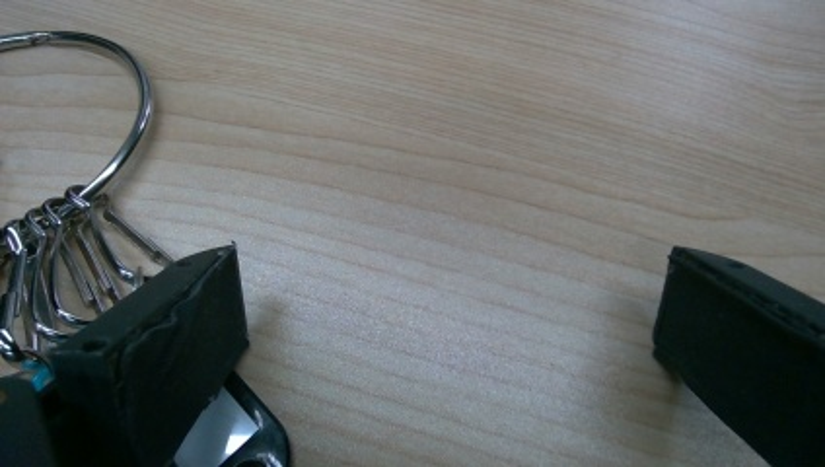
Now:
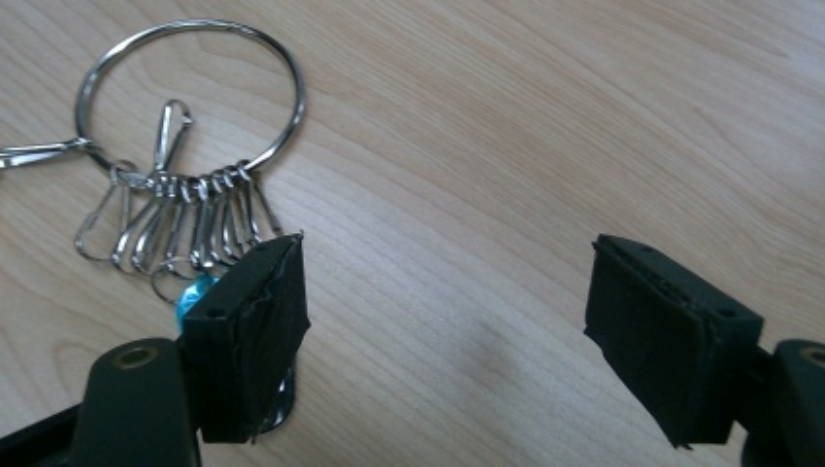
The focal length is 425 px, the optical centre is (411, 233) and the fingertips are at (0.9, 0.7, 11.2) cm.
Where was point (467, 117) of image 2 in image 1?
[372, 57]
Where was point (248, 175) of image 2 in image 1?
[88, 202]
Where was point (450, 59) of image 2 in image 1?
[333, 3]
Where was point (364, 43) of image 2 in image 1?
[221, 15]
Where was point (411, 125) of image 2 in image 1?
[303, 85]
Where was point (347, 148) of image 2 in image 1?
[226, 135]
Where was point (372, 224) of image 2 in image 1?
[285, 216]
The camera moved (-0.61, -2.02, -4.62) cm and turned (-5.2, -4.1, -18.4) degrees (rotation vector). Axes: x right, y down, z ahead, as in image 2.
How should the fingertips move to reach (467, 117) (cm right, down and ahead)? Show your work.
In image 1: (372, 57)
Lens distortion: small
Without the rotation = (372, 57) rotated by (5.2, 4.1, 18.4) degrees = (467, 12)
Disparity in y = 12 - 117 = -105 px
Pixels from centre = 12 - 233 = -221 px
Depth = (focal length * move down - pixels from centre * move ahead) / disparity = (425 * (-2.02) - (-221) * (-4.62)) / (-105) = (-858.5 - 1021.02) / (-105) = -1879.52 / (-105) = 17.9 cm
Right of the camera = (x - centre x) * depth / focal length = (467 - 411) * 17.9 / 425 = 2.4 cm
Down from the camera = (y - centre y) * depth / focal length = (117 - 233) * 17.9 / 425 = -4.9 cm
From the fingertips = (right, down, depth) - fingertips = (2.4, -4.9, 17.9) - (0.9, 0.7, 11.2) = (1.5, -5.6, 6.7) cm
Would the fingertips close on that exact spot? no
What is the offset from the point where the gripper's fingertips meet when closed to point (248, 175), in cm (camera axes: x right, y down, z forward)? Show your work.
In image 1: (88, 202)
Lens distortion: small
Without the rotation = (88, 202) rotated by (5.2, 4.1, 18.4) degrees = (158, 73)
Disparity in y = 73 - 175 = -102 px
Pixels from centre = 73 - 233 = -160 px
Depth = (focal length * move down - pixels from centre * move ahead) / disparity = (425 * (-2.02) - (-160) * (-4.62)) / (-102) = (-858.5 - 739.2) / (-102) = -1597.7 / (-102) = 15.7 cm
Right of the camera = (x - centre x) * depth / focal length = (248 - 411) * 15.7 / 425 = -6.0 cm
Down from the camera = (y - centre y) * depth / focal length = (175 - 233) * 15.7 / 425 = -2.1 cm
From the fingertips = (right, down, depth) - fingertips = (-6.0, -2.1, 15.7) - (0.9, 0.7, 11.2) = (-6.9, -2.8, 4.5) cm
Would the fingertips close on that exact spot? no
